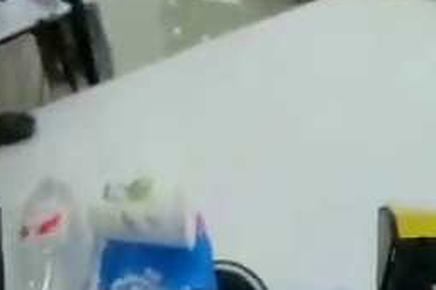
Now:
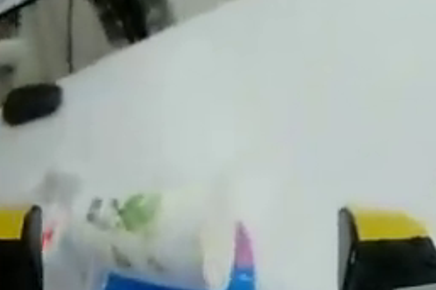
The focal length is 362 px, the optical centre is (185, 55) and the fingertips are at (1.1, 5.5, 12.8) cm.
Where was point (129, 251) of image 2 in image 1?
[134, 215]
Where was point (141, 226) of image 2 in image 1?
[143, 198]
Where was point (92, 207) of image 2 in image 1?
[105, 190]
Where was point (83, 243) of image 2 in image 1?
[98, 214]
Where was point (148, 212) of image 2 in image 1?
[147, 189]
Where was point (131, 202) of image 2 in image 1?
[135, 183]
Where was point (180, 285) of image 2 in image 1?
[165, 243]
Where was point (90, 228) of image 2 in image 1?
[103, 203]
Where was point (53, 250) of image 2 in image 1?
[61, 230]
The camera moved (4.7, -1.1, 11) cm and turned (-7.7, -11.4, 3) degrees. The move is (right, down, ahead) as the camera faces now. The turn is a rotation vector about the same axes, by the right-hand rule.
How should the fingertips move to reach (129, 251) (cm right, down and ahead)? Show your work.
In image 1: (134, 215)
Lens distortion: significant, but it mostly cancels in the depth
With the camera's turn undone = (134, 215) rotated by (7.7, 11.4, -3) degrees = (214, 159)
Shift in y = 159 − 251 = -92 px
Pixels from centre = 159 − 55 = 104 px
Depth = (focal length × move down − pixels from centre × move ahead) ÷ shift = (362 × (-1.1) − 104 × 11) ÷ (-92) = (-398.2 − 1144) ÷ (-92) = -1542.2 ÷ (-92) = 16.8 cm
Right of the camera ≈ -2.9 cm
Down from the camera ≈ 10.3 cm
Offset = (right, down, depth) − fingertips = (-2.9, 10.3, 16.8) − (1.1, 5.5, 12.8) = (-4.0, 4.8, 4.0) cm
Would closing now pinch that exact spot? no
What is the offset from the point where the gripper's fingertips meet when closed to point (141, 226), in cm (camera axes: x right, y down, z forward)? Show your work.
In image 1: (143, 198)
Lens distortion: significant, but it mostly cancels in the depth
With the camera's turn undone = (143, 198) rotated by (7.7, 11.4, -3) degrees = (222, 144)
Shift in y = 144 − 226 = -82 px
Pixels from centre = 144 − 55 = 89 px
Depth = (focal length × move down − pixels from centre × move ahead) ÷ shift = (362 × (-1.1) − 89 × 11) ÷ (-82) = (-398.2 − 979) ÷ (-82) = -1377.2 ÷ (-82) = 16.8 cm
Right of the camera ≈ -2.2 cm
Down from the camera ≈ 8.7 cm
Offset = (right, down, depth) − fingertips = (-2.2, 8.7, 16.8) − (1.1, 5.5, 12.8) = (-3.3, 3.2, 4.0) cm
Would closing now pinch that exact spot? no
